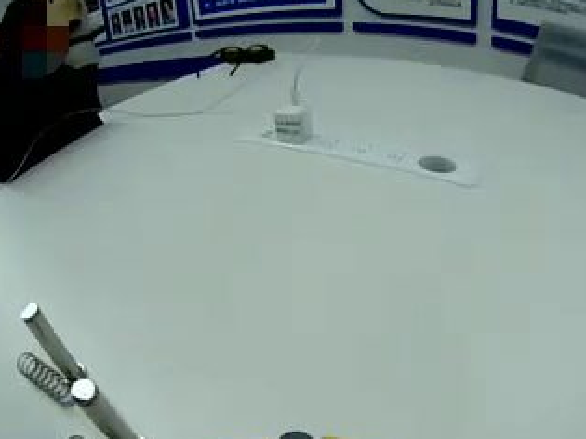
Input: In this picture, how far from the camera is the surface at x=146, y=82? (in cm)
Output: Roughly 331.0 centimetres.
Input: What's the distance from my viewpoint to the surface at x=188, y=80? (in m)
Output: Estimated at 0.887 metres.
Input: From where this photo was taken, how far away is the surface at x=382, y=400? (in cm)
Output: It's 17.5 centimetres away.
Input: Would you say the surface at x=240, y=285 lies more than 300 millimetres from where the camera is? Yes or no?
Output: no
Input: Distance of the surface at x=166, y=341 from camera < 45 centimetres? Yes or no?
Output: yes
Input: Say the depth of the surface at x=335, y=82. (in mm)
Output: Close to 716 millimetres.
